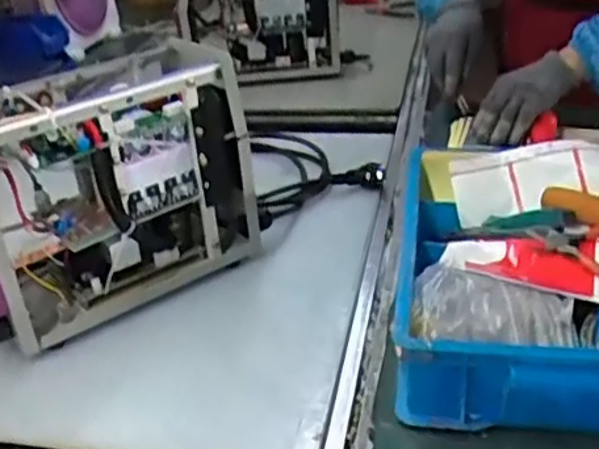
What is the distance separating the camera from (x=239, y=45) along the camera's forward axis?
4.815ft

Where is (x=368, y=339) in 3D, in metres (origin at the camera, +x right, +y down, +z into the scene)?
(0.068, 0.114, 0.748)

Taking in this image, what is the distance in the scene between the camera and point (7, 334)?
0.737 m

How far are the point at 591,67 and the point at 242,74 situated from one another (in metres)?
0.699

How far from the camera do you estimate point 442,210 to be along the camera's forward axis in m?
0.807

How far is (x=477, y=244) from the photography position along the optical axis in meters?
0.711

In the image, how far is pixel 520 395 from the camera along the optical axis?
1.819 ft

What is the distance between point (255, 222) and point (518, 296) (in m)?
0.329

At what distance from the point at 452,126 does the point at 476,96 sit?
0.261 ft

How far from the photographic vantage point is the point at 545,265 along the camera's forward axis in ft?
2.169

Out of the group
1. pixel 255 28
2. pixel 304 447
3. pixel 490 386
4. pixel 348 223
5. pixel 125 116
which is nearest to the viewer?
pixel 490 386

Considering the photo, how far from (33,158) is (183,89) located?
16.8 cm

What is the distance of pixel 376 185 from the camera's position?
997 millimetres

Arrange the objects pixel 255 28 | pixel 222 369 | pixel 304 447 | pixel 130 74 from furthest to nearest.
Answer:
pixel 255 28
pixel 130 74
pixel 222 369
pixel 304 447

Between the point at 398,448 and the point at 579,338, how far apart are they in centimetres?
17.3

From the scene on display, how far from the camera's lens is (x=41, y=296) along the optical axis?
745 mm

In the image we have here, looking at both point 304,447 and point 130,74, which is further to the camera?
point 130,74

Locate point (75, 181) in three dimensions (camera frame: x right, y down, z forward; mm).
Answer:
(-249, -47, 824)

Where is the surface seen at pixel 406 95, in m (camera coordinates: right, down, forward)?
(0.202, -0.244, 1.427)

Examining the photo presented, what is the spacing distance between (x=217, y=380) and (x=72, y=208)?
279 mm

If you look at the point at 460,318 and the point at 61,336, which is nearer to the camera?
the point at 460,318

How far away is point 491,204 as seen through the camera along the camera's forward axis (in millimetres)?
862

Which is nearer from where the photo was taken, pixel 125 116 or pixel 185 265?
pixel 125 116
